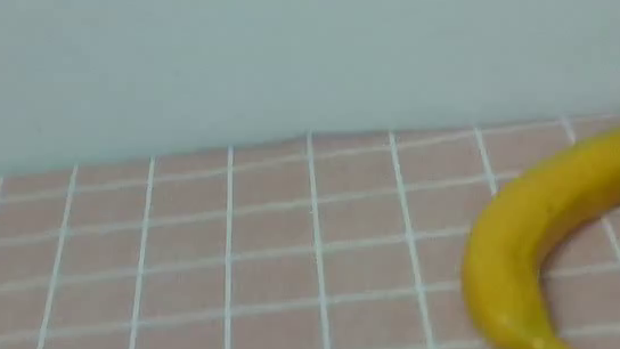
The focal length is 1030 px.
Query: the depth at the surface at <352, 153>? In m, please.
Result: ~0.560 m
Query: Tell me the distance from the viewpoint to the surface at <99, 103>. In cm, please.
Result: ~55.6 cm
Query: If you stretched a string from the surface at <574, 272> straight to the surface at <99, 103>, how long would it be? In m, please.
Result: ~0.262 m
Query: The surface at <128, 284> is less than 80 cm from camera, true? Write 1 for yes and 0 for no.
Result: 1
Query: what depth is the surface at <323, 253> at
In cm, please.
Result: ~49.9 cm
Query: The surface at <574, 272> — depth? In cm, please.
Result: ~46.7 cm
